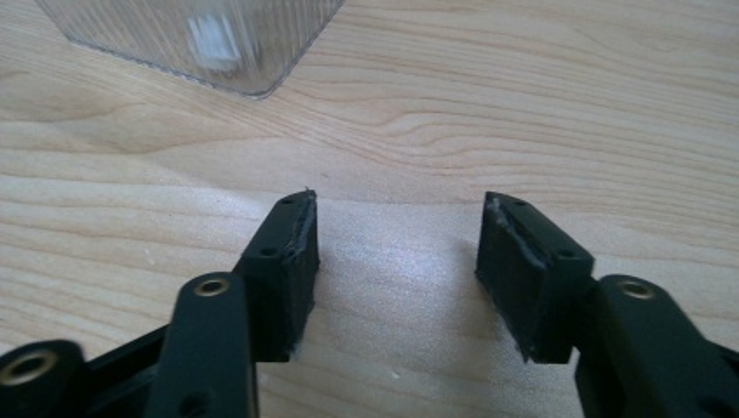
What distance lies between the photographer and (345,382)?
0.094 m

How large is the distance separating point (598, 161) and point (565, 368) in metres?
0.072

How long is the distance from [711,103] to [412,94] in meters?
0.112

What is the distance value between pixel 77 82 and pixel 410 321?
0.504 ft

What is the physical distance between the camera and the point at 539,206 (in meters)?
0.119

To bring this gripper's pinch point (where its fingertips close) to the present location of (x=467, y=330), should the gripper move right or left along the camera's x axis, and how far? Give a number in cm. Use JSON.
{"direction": "right", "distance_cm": 1.7}

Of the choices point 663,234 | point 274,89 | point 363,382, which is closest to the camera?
point 363,382

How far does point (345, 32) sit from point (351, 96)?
0.038 m

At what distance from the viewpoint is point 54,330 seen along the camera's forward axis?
0.100 m

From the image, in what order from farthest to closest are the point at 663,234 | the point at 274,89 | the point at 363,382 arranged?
1. the point at 274,89
2. the point at 663,234
3. the point at 363,382

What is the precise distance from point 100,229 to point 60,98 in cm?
6.5

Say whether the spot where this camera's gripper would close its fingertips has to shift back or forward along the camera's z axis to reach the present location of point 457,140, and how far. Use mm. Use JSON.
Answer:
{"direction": "forward", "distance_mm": 19}

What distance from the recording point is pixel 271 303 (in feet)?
0.227

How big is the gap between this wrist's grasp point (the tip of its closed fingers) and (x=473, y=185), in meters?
0.030

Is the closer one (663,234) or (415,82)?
(663,234)

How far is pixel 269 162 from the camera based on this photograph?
0.416 feet

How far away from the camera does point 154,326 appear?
3.95 inches

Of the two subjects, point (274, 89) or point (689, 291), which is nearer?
point (689, 291)

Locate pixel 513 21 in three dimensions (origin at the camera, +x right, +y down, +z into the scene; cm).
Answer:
(6.3, -8.2, 16.5)

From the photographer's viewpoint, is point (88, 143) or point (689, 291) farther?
point (88, 143)

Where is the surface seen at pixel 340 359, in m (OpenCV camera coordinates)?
(-0.007, 0.038, 0.096)

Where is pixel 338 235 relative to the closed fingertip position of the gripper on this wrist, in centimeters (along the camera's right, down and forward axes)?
(-1.8, 0.2, 0.1)

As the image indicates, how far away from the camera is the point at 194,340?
0.052 meters

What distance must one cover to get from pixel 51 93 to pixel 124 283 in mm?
91

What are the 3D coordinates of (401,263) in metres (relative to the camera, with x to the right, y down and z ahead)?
(0.009, 0.016, 0.109)

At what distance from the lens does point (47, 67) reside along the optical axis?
5.91 inches

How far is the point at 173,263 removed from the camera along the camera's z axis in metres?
0.109
